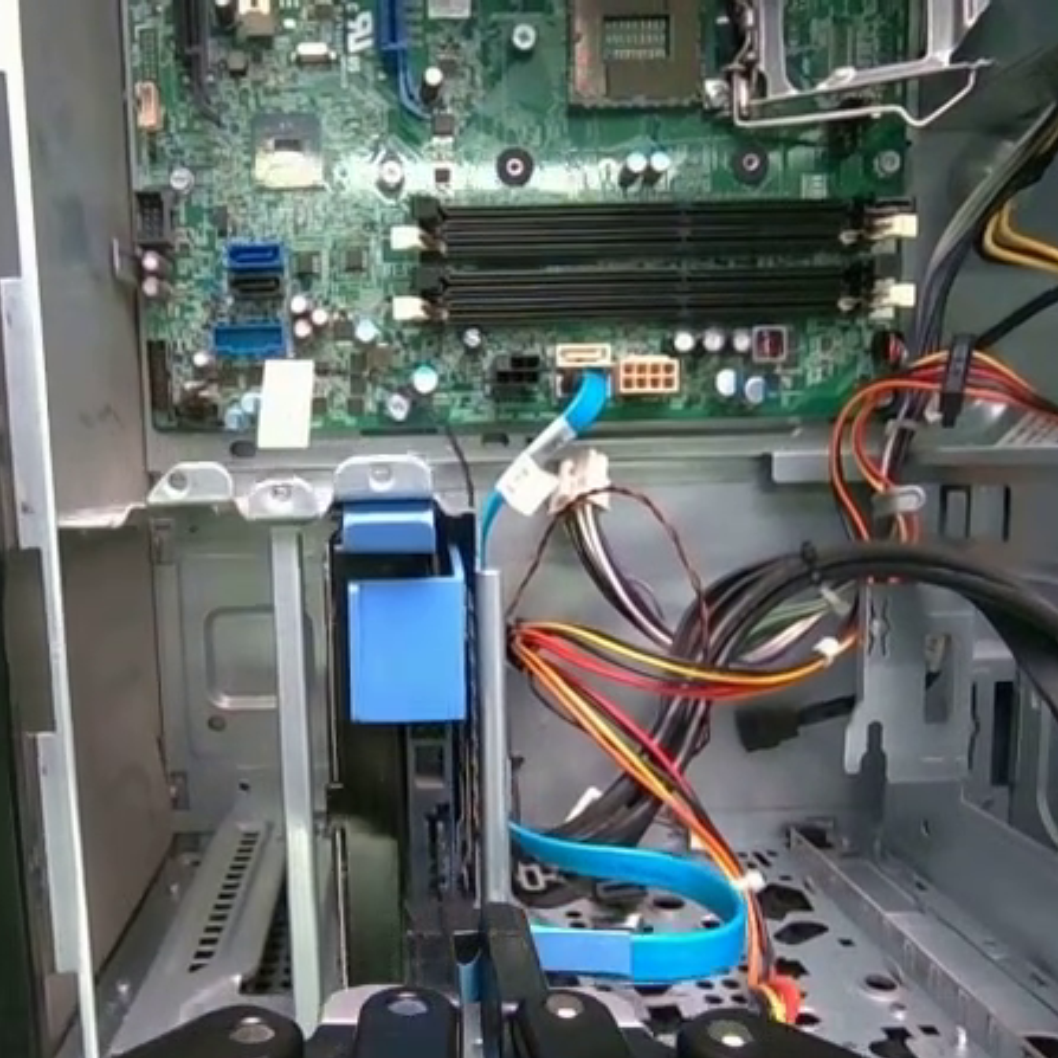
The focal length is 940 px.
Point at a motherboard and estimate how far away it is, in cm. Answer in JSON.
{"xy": [450, 207], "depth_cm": 28.8}
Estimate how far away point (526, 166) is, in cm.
29.2
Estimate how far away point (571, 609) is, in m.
0.32
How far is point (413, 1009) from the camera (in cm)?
11.3
